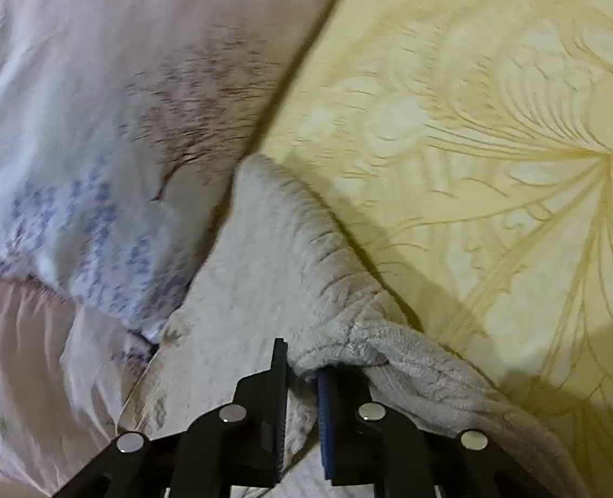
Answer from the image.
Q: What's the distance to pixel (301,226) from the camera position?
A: 5.6in
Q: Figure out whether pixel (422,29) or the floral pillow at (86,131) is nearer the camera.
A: pixel (422,29)
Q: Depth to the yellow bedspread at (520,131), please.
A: 3.3in
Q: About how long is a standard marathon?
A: A standard marathon is about 42.2 kilometres long.
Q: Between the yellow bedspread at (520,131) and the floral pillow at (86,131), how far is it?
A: 9.0in
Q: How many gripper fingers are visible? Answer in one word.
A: Two
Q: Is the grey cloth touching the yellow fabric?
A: Yes, it lies on it.
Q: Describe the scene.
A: A black gripper is holding or touching a pale grey, textured cloth. The cloth lies on a yellow patterned fabric, and pale fabric with blue and brown floral markings is on the left.
